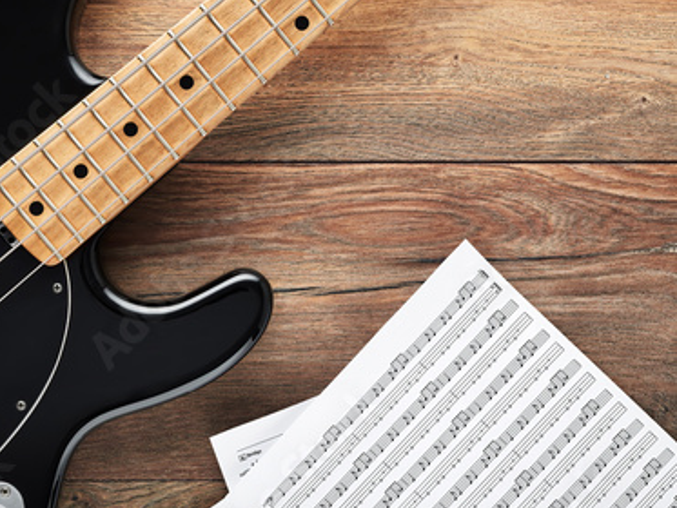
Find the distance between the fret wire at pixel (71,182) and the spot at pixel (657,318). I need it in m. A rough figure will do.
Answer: 0.38 m
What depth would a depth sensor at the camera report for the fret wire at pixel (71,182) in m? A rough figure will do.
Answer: 0.71 m
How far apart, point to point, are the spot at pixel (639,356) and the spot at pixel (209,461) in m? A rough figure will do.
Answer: 0.28 m
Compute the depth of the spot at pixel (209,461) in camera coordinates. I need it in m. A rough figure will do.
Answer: 0.79 m
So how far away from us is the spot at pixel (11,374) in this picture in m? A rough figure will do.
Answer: 0.73 m
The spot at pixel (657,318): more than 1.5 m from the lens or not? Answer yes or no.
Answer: no
